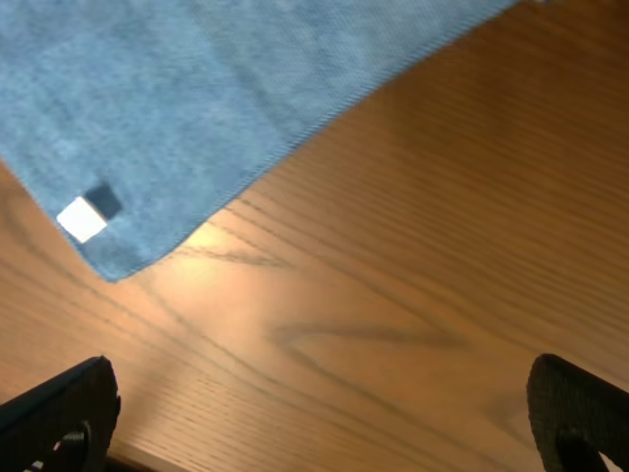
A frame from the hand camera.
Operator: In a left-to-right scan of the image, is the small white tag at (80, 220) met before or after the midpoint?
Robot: Before
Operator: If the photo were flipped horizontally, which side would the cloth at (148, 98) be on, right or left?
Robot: Right
